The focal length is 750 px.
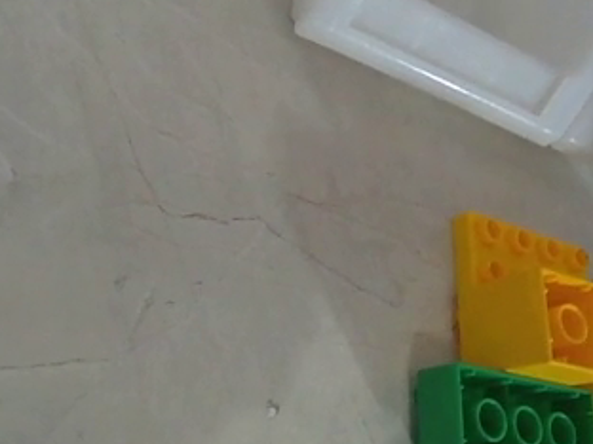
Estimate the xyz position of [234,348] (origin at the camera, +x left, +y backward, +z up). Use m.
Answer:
(0.019, -0.233, -0.038)

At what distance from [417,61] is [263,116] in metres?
0.058

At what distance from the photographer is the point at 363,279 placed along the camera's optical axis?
270 millimetres

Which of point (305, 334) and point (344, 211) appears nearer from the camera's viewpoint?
point (305, 334)

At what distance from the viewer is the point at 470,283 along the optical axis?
0.936 feet

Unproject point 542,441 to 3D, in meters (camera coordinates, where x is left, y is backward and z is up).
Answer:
(-0.081, -0.264, -0.072)

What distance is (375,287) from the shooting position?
0.271m

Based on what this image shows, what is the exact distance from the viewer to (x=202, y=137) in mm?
249

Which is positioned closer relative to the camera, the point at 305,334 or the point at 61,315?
the point at 61,315

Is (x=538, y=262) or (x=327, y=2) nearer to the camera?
(x=327, y=2)

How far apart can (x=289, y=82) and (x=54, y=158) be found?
98 mm

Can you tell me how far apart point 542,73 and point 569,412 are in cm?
12.4

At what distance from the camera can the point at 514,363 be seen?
25.6 cm

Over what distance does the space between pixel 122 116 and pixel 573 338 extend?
6.54 inches

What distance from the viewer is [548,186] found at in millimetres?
343

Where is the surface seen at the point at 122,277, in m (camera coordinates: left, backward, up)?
(0.052, -0.219, -0.016)

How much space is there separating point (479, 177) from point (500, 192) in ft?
0.039

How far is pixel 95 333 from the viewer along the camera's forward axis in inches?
8.28

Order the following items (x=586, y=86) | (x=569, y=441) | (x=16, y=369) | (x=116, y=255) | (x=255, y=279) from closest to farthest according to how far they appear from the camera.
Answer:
(x=16, y=369), (x=116, y=255), (x=255, y=279), (x=569, y=441), (x=586, y=86)

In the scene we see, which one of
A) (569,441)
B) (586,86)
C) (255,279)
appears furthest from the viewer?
(586,86)

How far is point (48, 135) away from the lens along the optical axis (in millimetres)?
218

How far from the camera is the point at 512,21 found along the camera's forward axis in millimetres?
331

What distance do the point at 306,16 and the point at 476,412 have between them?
141mm
